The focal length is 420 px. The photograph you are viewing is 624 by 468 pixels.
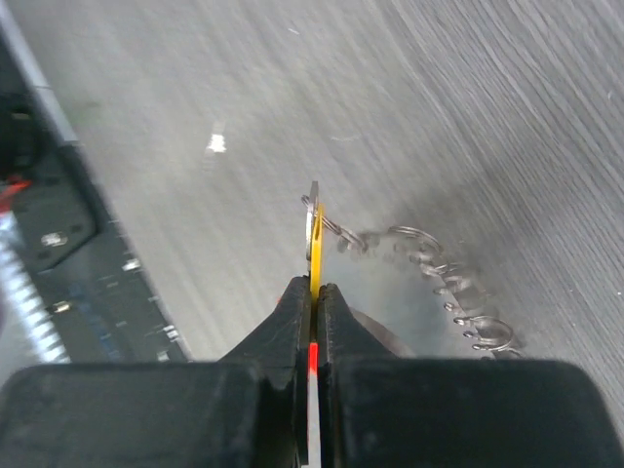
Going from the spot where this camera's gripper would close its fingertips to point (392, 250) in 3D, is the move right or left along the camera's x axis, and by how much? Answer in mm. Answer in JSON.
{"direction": "right", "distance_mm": 45}

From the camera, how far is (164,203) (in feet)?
0.957

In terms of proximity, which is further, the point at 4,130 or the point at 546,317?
the point at 4,130

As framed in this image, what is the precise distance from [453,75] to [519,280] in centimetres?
11.3

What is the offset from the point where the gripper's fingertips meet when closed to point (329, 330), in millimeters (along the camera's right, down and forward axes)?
(2, 2, -53)

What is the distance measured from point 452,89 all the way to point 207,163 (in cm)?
15.6

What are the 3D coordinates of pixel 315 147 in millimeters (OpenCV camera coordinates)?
(2, -51, 250)

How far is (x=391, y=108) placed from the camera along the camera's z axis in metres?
0.233

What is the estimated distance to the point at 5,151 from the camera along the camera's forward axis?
296 millimetres

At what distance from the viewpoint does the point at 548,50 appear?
0.670 feet

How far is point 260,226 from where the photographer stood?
0.879 feet

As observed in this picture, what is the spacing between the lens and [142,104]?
0.291 metres

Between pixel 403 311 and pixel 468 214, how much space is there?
65mm

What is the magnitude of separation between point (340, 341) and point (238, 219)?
193 mm

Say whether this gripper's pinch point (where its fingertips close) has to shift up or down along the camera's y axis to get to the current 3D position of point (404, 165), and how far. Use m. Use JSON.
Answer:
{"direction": "up", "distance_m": 0.058}

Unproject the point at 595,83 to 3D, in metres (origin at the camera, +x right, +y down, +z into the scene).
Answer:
(0.137, -0.073, 0.199)

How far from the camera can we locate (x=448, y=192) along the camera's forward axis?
22.7 centimetres

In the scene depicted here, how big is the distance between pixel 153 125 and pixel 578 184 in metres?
0.259

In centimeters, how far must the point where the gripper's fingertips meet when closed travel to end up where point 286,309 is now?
3.8

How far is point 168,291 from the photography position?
0.297 m

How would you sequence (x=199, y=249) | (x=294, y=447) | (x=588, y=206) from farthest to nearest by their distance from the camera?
1. (x=199, y=249)
2. (x=588, y=206)
3. (x=294, y=447)

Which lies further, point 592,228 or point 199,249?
point 199,249

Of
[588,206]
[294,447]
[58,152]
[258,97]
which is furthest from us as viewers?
[58,152]

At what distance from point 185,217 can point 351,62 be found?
0.146 meters

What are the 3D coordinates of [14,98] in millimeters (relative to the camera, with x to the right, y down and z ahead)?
(-219, -100, 316)

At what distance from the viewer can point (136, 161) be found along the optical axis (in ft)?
0.973

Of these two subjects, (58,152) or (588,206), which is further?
(58,152)
